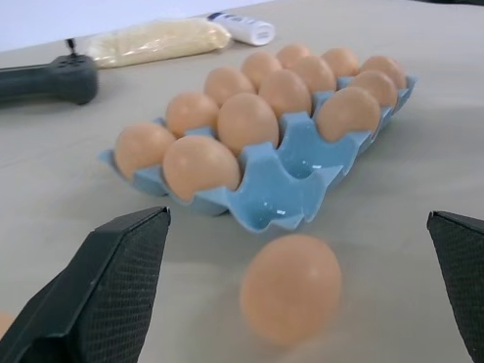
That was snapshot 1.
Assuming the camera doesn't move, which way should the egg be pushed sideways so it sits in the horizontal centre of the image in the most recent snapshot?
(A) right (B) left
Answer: B
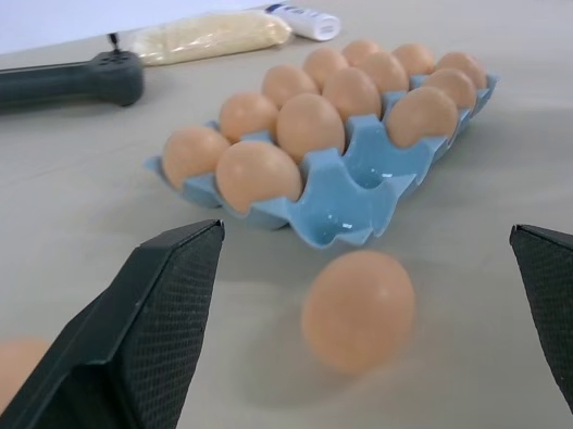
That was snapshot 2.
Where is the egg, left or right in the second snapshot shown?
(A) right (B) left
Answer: A
